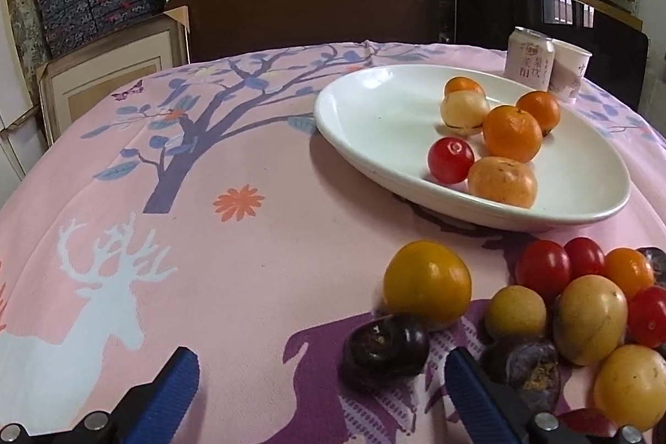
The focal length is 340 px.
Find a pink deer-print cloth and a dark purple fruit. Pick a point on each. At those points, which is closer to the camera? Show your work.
Pink deer-print cloth: pixel (195, 213), depth ≈ 20.7 cm
Dark purple fruit: pixel (385, 352), depth ≈ 11.3 cm
Comparison: 11.3 < 20.7
Closer to the camera: dark purple fruit
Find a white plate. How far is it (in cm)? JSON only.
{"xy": [379, 115], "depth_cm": 27.2}
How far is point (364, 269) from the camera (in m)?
0.17
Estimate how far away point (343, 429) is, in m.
0.12
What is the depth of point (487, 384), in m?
0.09
